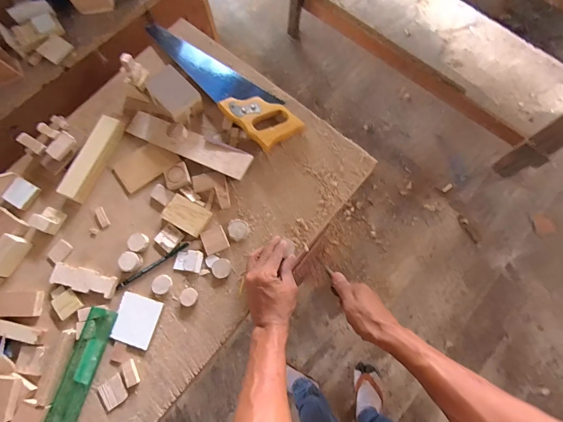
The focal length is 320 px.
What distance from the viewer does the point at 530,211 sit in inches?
52.26

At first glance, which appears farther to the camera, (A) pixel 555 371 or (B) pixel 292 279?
(A) pixel 555 371

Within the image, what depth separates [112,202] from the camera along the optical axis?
58.7 cm

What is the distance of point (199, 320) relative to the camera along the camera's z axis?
53.4 centimetres

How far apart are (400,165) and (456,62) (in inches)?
23.33

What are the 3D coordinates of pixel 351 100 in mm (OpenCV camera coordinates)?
(332, -524, 1533)

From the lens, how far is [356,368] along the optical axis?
1166 mm

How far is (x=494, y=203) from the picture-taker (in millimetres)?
1342

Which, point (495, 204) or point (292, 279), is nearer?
point (292, 279)

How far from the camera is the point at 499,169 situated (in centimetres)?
135.9

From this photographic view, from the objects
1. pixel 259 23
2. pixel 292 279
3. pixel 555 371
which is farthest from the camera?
pixel 259 23

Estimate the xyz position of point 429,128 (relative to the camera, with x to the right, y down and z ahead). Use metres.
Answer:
(0.660, -0.368, 1.437)

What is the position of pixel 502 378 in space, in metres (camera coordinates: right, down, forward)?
(0.789, 0.599, 1.153)

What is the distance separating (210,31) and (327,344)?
1136 millimetres

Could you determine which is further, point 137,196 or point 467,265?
point 467,265

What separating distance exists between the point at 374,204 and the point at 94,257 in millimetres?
1084

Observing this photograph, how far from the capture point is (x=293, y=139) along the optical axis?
0.615 m

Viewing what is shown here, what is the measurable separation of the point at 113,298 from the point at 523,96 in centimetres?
184.5

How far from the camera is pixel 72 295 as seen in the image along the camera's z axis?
0.535 m

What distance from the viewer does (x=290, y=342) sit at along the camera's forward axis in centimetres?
123.6

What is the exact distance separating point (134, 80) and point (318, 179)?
0.390 m

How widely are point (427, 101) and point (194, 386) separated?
1.515 metres

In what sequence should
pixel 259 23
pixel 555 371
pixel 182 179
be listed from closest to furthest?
pixel 182 179
pixel 555 371
pixel 259 23
